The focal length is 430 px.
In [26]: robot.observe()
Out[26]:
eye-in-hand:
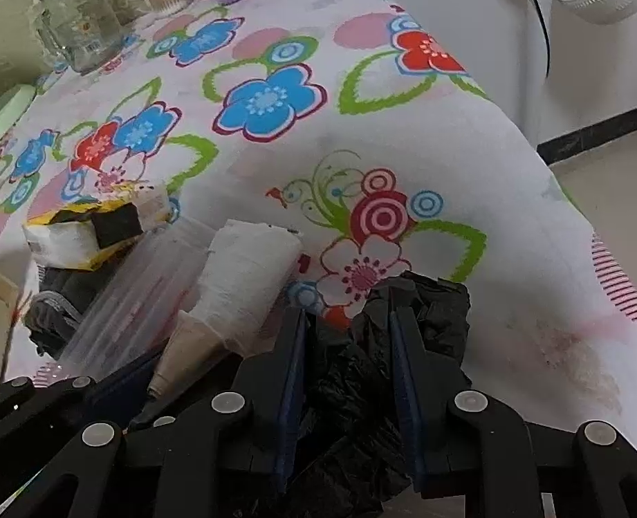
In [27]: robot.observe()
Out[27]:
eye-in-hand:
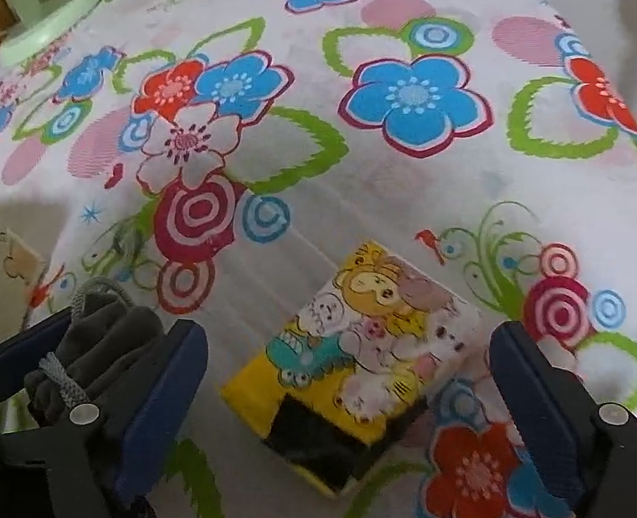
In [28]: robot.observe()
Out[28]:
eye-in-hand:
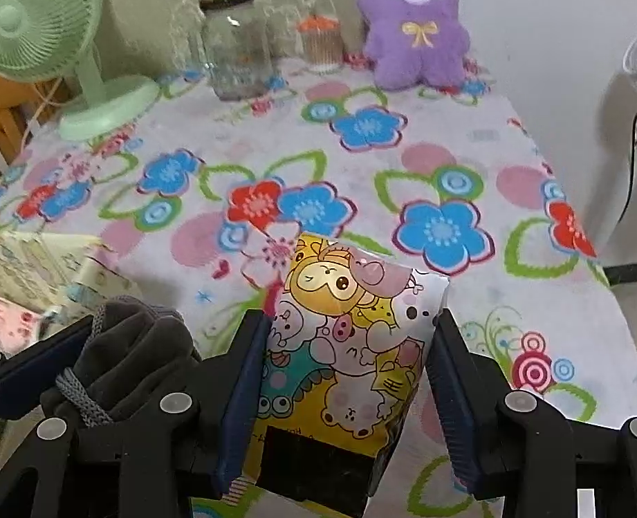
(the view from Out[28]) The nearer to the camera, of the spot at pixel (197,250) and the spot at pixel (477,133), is the spot at pixel (197,250).
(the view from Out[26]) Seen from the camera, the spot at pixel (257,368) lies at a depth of 96 millimeters.
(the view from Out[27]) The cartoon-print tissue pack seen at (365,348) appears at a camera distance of 124 millimeters.
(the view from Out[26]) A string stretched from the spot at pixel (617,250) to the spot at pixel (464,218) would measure 922 millimeters.
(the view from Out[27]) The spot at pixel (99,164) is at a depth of 238 millimeters.
